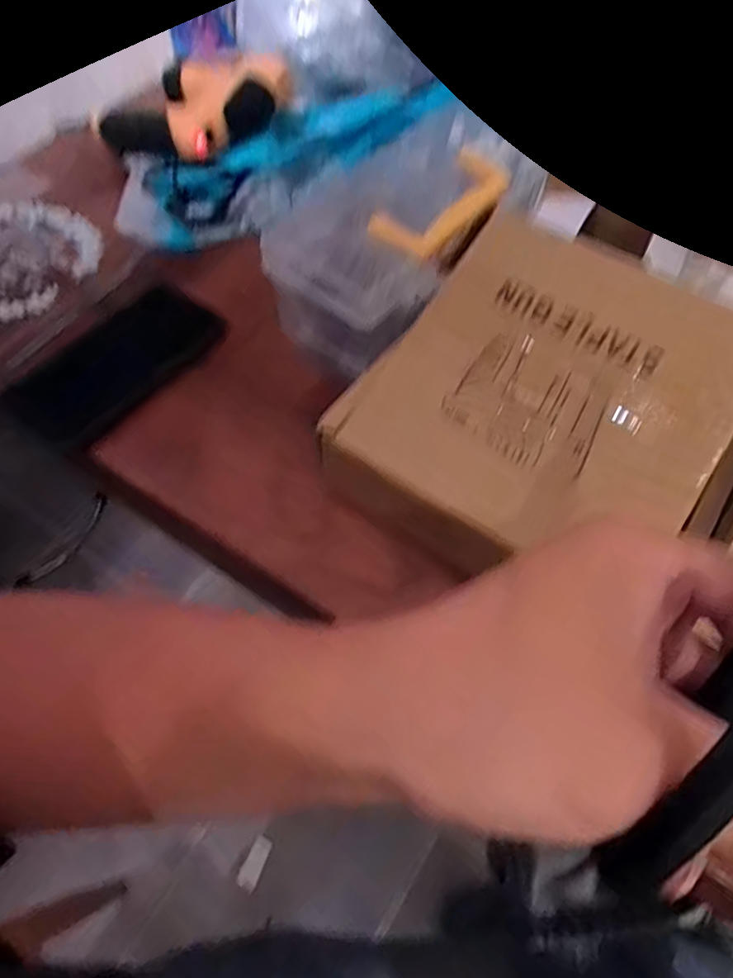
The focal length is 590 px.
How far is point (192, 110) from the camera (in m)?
0.553
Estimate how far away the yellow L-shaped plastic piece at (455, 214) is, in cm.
38.9
